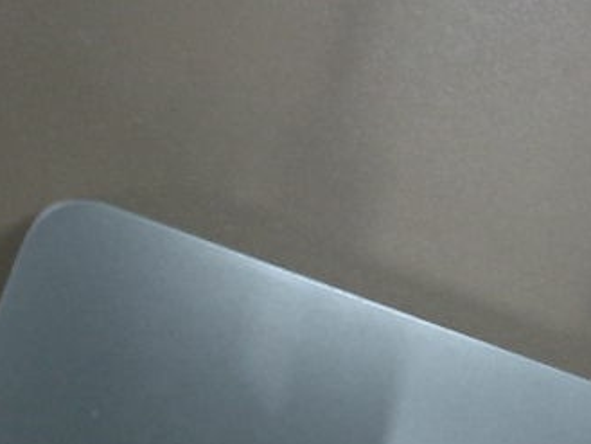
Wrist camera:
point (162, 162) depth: 165 mm
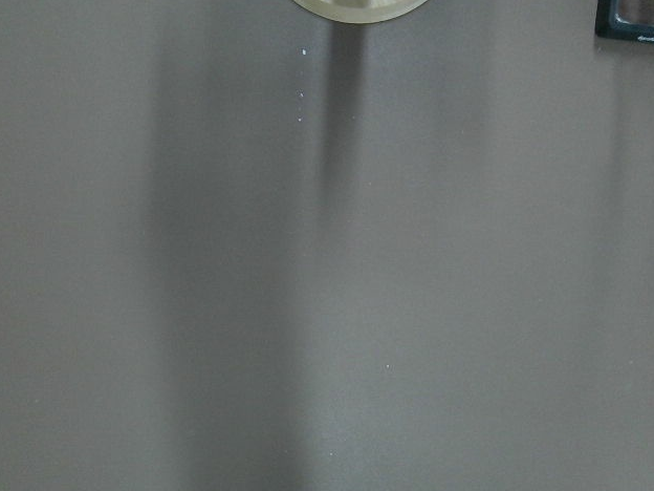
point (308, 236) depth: 339 mm
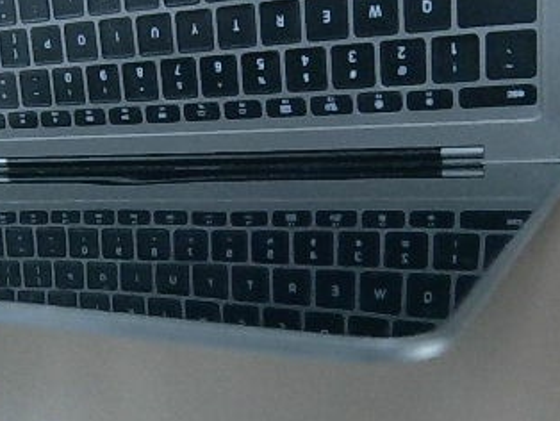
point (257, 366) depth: 361 mm
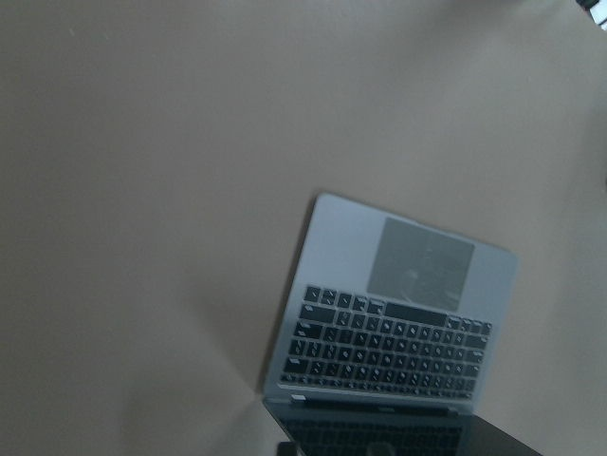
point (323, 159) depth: 439 mm
